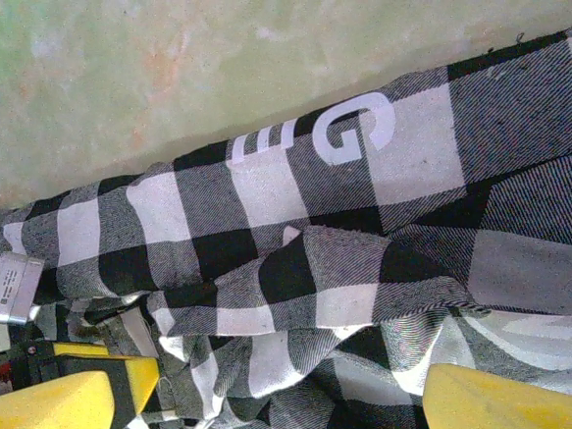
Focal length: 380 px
**Relative to the gripper, how far over to the left or right is the small grey label at x=7, y=289? [inches] Just the number. Count left as positive.**
+6

**Work out how far the small grey label at x=7, y=289 is from the camera's viewpoint. [inches] Just the number.**
9

